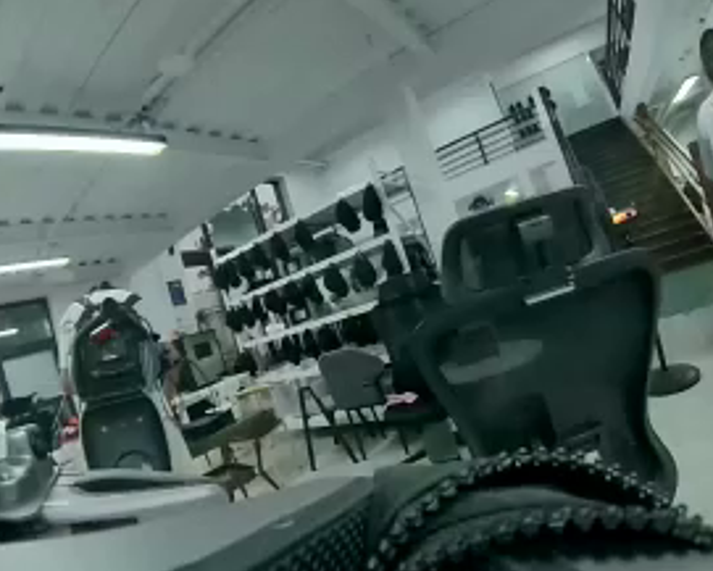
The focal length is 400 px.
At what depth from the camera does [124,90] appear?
7.908ft

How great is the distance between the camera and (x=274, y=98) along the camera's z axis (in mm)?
3219

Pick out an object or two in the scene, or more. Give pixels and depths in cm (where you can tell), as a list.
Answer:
- chair [543,322]: 70.0 cm
- garment [566,519]

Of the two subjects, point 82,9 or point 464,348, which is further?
point 82,9

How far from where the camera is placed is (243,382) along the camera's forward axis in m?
3.62

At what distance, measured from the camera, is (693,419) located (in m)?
1.53

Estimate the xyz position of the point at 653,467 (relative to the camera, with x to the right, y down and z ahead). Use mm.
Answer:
(683, 427, 728)

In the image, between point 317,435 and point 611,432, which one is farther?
point 317,435

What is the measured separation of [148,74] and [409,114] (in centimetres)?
194.9

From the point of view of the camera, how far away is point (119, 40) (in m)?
1.96

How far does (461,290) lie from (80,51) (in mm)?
2560

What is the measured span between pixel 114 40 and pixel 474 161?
7.06 m

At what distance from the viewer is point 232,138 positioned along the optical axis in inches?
143.52

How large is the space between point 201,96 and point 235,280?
5.445 ft

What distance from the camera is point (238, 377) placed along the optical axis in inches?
140.95

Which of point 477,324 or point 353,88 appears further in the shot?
point 353,88

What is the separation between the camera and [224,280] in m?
3.77

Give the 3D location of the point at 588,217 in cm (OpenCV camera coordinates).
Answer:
(44.9, -13.5, 69.1)
